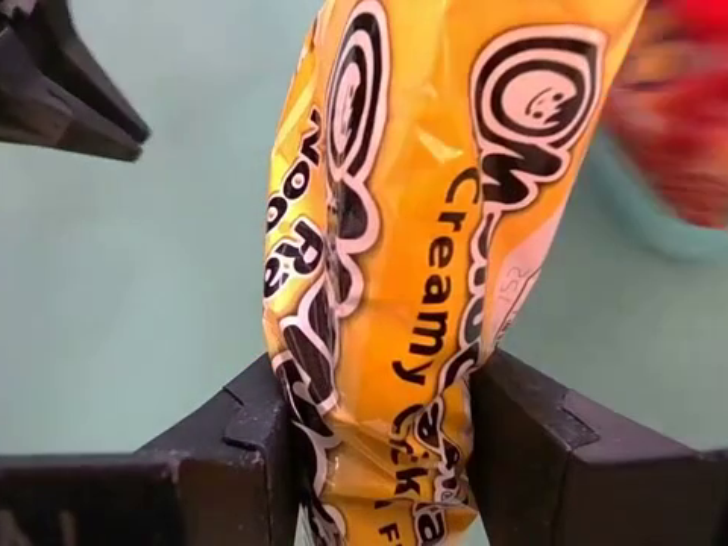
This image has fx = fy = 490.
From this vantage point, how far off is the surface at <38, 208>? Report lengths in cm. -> 35.0 cm.
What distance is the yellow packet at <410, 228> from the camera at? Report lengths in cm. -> 6.2 cm.
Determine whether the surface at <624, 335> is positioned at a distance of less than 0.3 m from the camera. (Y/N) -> Y.
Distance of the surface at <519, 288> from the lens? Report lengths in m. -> 0.076 m.
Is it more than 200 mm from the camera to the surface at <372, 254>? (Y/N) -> N.
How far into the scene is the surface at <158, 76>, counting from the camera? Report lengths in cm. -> 32.8 cm.
